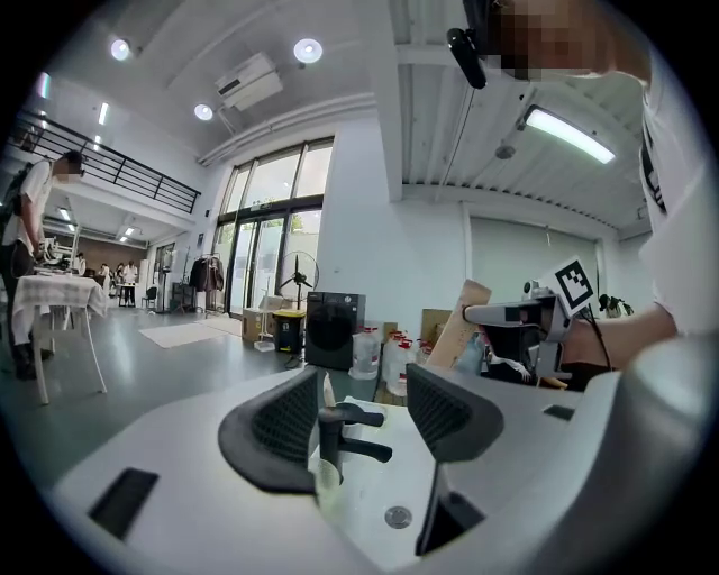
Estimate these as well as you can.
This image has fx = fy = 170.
> I want the one farther from the camera, the point at (262, 229) or the point at (357, 240).
[a] the point at (262, 229)
[b] the point at (357, 240)
a
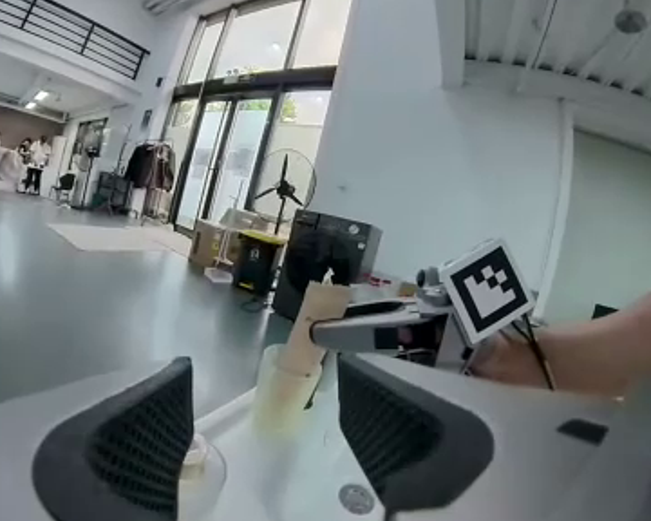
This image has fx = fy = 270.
> I want the one farther from the camera, the point at (210, 449) or the point at (349, 78).
[a] the point at (210, 449)
[b] the point at (349, 78)
b
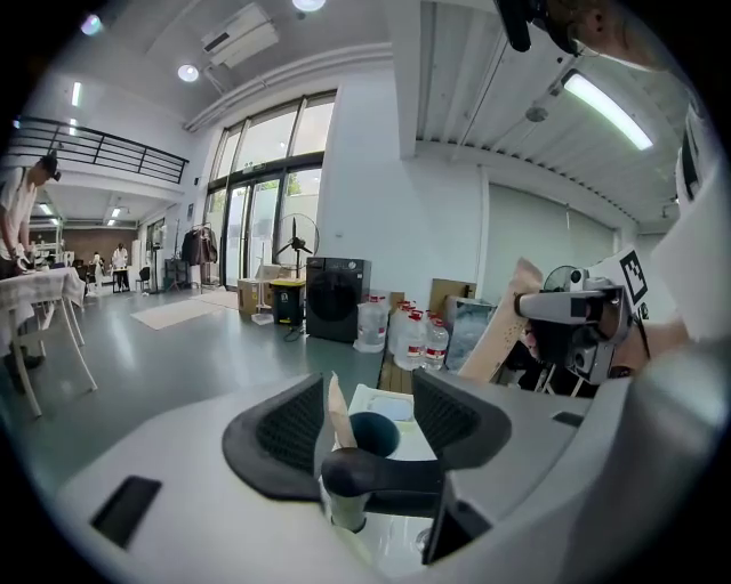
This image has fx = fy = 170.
> I want the one farther from the camera, the point at (472, 143) or the point at (353, 361).
[a] the point at (353, 361)
[b] the point at (472, 143)
b
